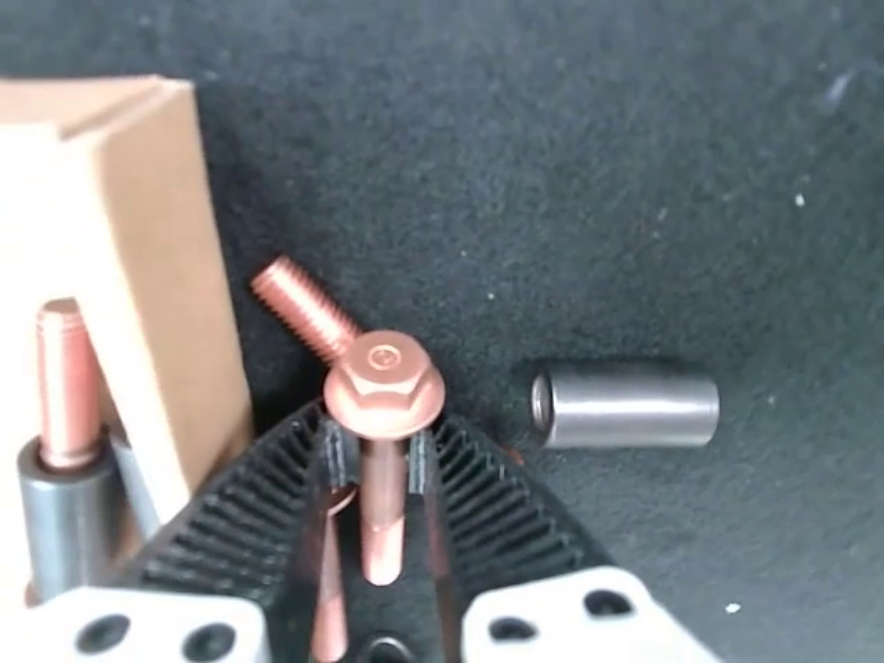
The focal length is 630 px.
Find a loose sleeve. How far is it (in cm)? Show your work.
Position in the image: (630, 406)
Endpoints: (530, 405), (718, 402)
Apparent span = sqrt((718 - 530)**2 + (405 - 402)**2) = 188 px
True span ~ 3.5 cm
Depth = focal length * true span / apparent span = 630 * 3.5 / 188 = 11.7 cm
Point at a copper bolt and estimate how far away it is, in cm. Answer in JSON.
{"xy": [386, 387], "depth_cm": 10.4}
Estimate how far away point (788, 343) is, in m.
0.125
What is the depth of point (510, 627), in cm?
7.4
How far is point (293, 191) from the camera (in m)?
0.108
